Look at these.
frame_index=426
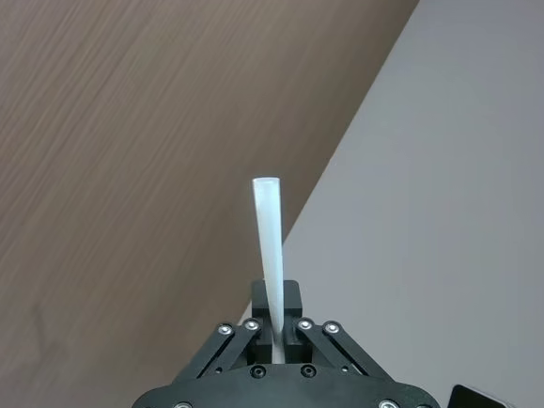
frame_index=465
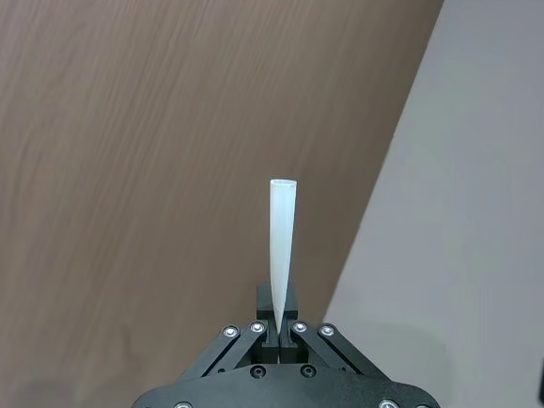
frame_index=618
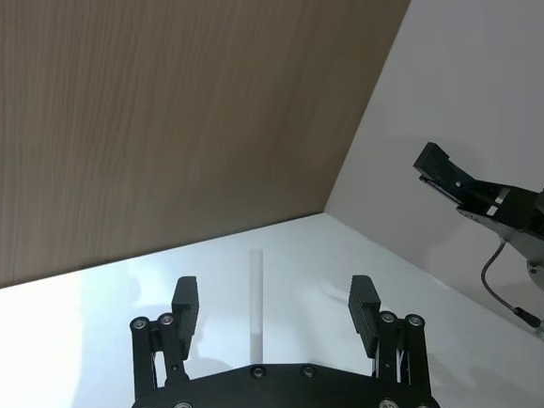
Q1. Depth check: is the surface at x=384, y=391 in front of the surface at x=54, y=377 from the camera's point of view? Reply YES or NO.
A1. YES.

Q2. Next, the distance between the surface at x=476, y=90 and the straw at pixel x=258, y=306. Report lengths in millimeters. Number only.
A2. 534

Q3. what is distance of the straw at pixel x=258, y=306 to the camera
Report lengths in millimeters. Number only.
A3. 483

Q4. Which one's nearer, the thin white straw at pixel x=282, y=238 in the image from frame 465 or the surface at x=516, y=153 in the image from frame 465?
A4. thin white straw at pixel x=282, y=238 in the image from frame 465

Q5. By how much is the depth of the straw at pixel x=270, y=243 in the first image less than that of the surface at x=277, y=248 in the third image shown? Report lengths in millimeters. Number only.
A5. 508

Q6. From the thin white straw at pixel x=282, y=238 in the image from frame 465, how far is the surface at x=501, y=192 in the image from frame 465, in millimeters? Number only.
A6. 639

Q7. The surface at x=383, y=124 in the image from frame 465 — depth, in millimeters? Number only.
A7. 742

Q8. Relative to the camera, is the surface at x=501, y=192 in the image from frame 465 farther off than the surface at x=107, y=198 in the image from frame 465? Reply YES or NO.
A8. YES.

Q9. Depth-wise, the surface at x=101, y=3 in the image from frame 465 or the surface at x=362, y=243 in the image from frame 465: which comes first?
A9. surface at x=101, y=3 in the image from frame 465

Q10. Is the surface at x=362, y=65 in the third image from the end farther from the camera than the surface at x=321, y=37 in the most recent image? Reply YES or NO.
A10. YES.

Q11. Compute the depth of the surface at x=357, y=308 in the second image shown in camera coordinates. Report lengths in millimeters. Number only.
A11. 770

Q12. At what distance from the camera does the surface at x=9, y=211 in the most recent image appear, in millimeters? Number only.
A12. 345

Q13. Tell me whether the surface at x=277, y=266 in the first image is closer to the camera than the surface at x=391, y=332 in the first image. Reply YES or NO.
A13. YES.

